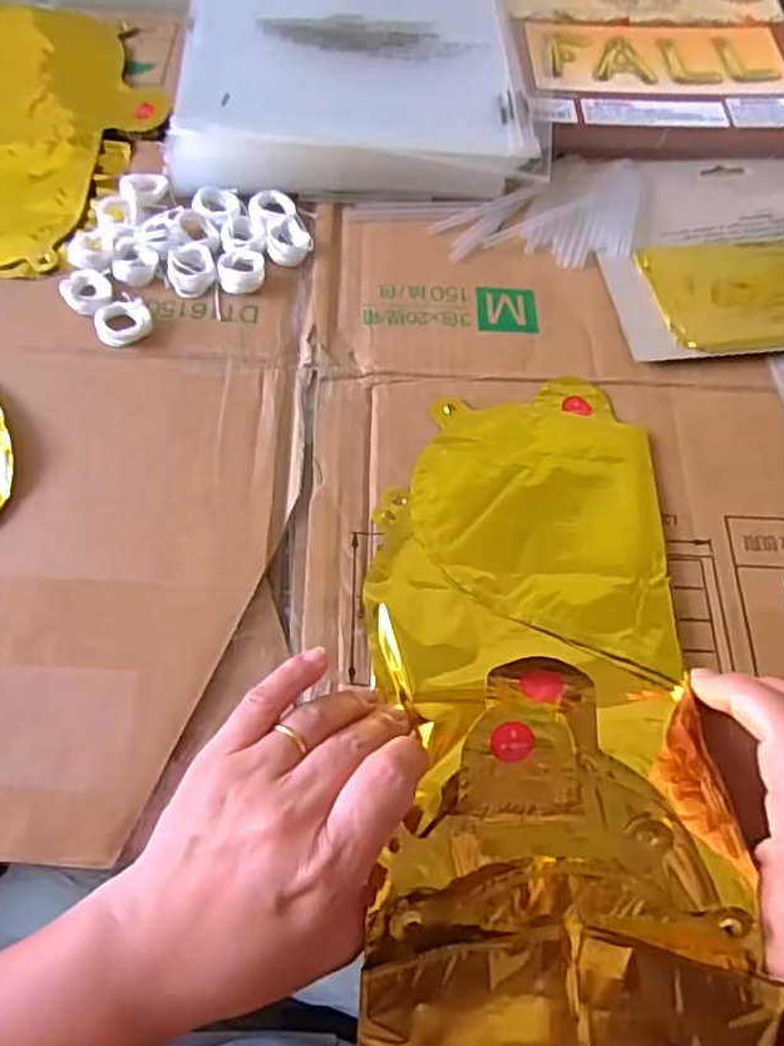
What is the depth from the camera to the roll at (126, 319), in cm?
39.7
